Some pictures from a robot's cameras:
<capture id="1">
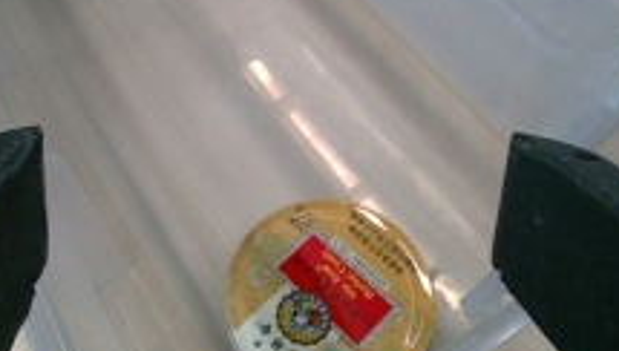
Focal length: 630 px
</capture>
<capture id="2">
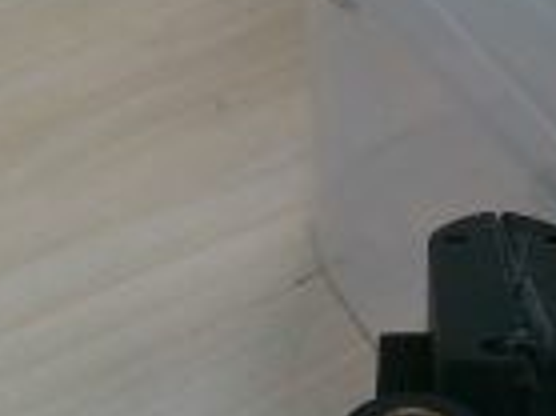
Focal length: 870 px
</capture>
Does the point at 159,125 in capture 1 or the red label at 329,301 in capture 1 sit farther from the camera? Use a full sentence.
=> Of the point at 159,125 in capture 1 and the red label at 329,301 in capture 1, the one with the larger depth is the point at 159,125 in capture 1.
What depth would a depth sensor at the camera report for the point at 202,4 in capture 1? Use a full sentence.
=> The estimated depth of the point at 202,4 in capture 1 from the camera is 311 millimeters.
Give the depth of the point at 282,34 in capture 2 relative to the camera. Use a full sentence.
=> The point at 282,34 in capture 2 has a depth from the camera of 231 millimeters.
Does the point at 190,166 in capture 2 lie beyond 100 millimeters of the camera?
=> yes
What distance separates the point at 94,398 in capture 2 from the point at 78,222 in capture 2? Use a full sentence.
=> Measured in 3D, the distance from the point at 94,398 in capture 2 to the point at 78,222 in capture 2 is 42 millimeters.
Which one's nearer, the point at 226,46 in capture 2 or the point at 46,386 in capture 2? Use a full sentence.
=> Out of the point at 226,46 in capture 2 and the point at 46,386 in capture 2, closest to the camera is the point at 46,386 in capture 2.
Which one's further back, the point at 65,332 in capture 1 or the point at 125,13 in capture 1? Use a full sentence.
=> Looking at the point at 65,332 in capture 1 and the point at 125,13 in capture 1, the one further back is the point at 125,13 in capture 1.
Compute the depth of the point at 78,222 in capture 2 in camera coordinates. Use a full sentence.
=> The camera depth at the point at 78,222 in capture 2 is 198 millimeters.
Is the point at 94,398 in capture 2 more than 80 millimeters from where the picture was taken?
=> yes
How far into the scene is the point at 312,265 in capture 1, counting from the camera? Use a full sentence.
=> Seen from the camera, the point at 312,265 in capture 1 lies at a depth of 219 millimeters.
